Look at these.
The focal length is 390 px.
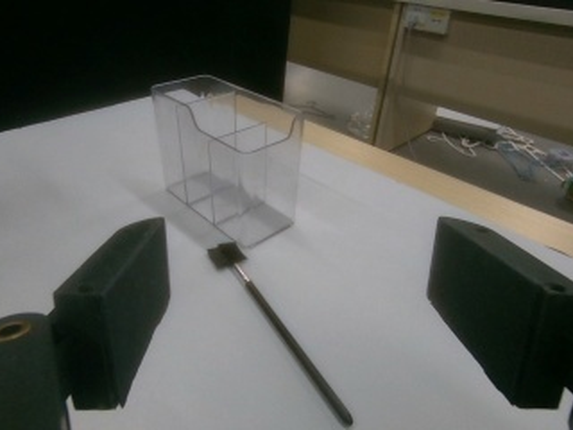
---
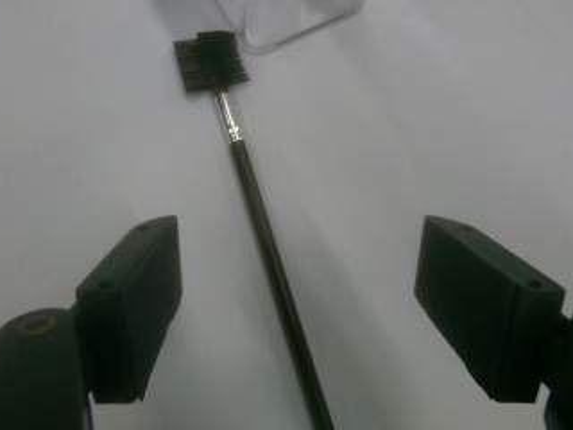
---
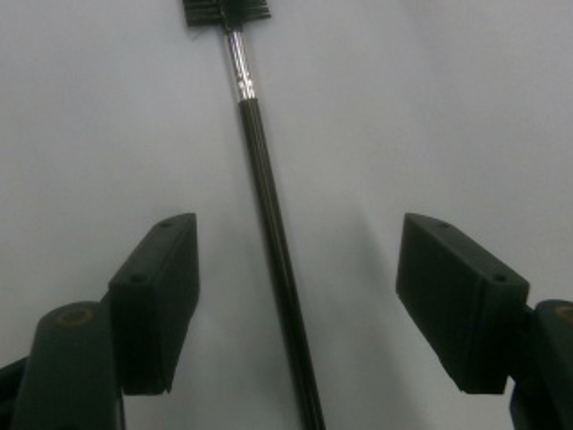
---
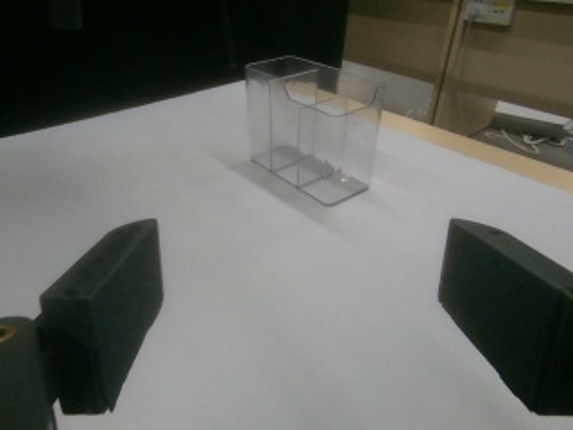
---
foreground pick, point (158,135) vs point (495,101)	point (158,135)
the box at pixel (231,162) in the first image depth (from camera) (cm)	27
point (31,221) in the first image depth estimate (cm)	32
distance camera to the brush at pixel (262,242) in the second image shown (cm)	14
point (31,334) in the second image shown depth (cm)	6
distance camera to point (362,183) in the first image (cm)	41
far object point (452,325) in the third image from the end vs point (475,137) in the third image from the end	point (475,137) in the third image from the end
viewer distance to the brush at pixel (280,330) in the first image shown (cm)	25
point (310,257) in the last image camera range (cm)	30
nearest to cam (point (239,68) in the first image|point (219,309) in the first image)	point (219,309) in the first image
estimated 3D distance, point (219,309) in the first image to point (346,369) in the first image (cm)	9
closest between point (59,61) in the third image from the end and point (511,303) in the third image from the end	point (511,303) in the third image from the end
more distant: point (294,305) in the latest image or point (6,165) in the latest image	point (6,165) in the latest image
